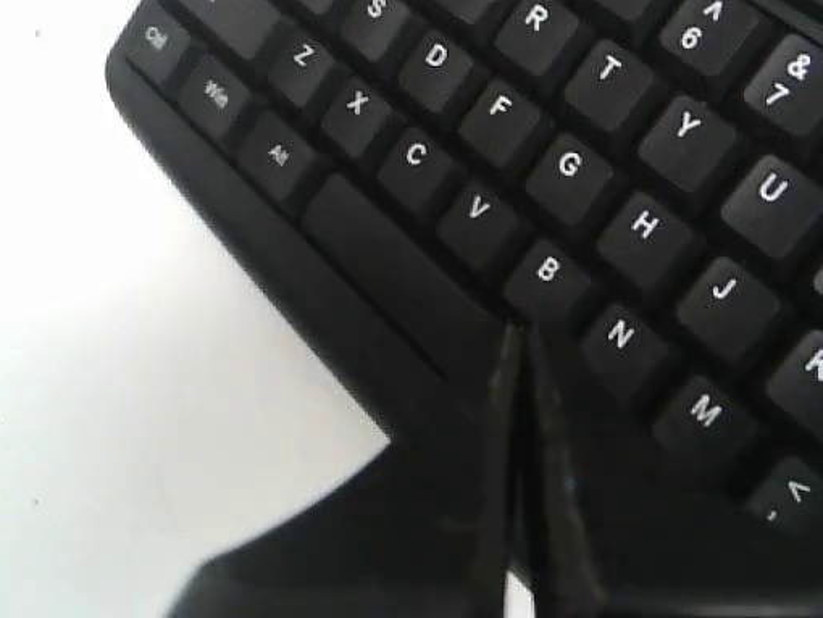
how far do the fingers have to go forward to get to the keyboard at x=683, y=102
Use centimetres.
4.4 centimetres

Figure out whether the keyboard lies left or right of the hand.
right

Give the vertical distance between the gripper's pointing direction and the keyboard in the hand-mounted camera view. Use centimetres.
3.9 centimetres up

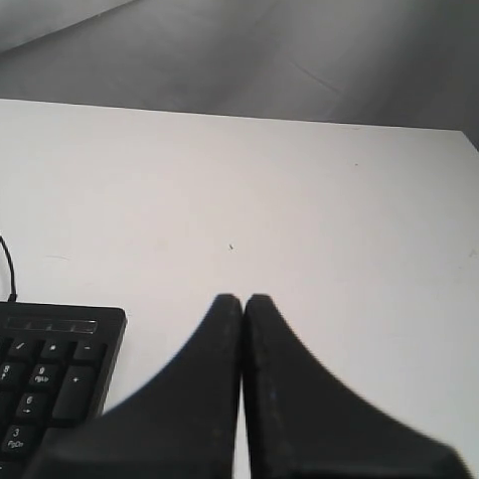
how far do the fingers have to go forward to get to the keyboard at x=12, y=373
Use centimetres.
13.8 centimetres

Figure out whether the keyboard at x=12, y=373 lies left or right of the hand.
left

Give the vertical distance between the gripper's pointing direction and the keyboard at x=12, y=373 in the hand-mounted camera view. Use centimetres.
11.0 centimetres down

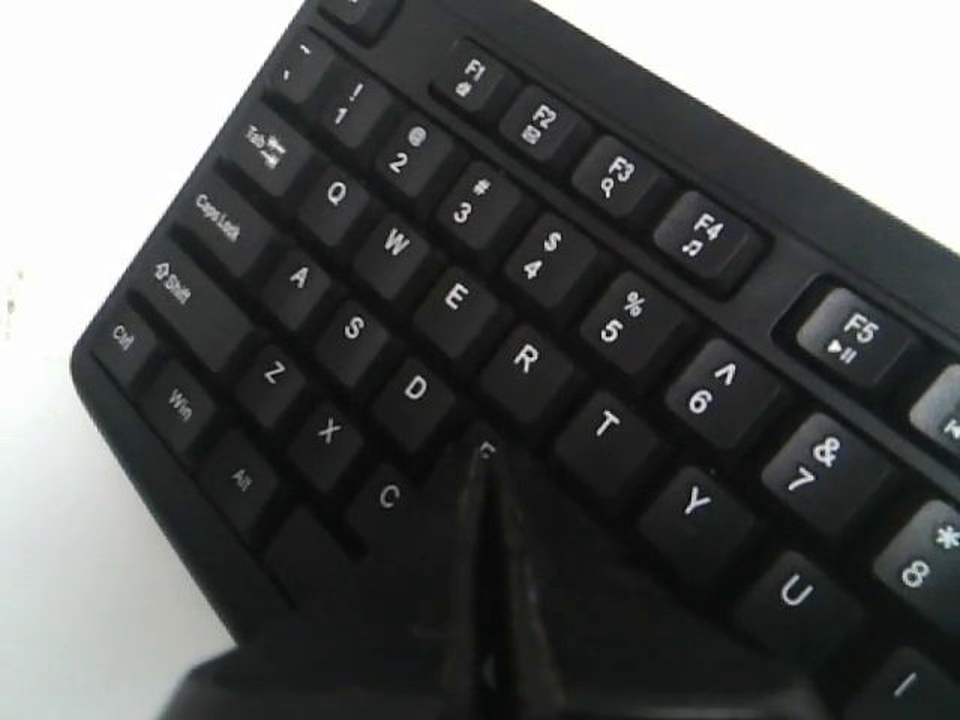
how far do the fingers have to go forward to get to the keyboard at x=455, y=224
Use centimetres.
4.4 centimetres

Give the vertical distance between the gripper's pointing direction and the keyboard in the hand-mounted camera view. Use centimetres.
4.2 centimetres up

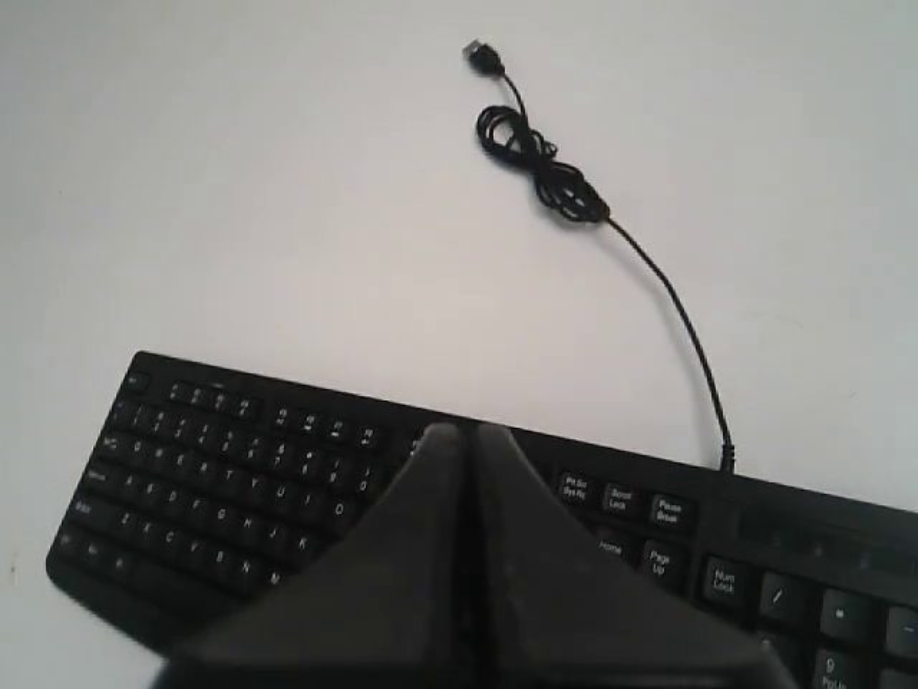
how far do the fingers have to go forward to get to the plug
Use centimetres.
39.9 centimetres

Give the vertical distance between the gripper's pointing direction and the plug in the hand-mounted camera view. Use centimetres.
7.2 centimetres up

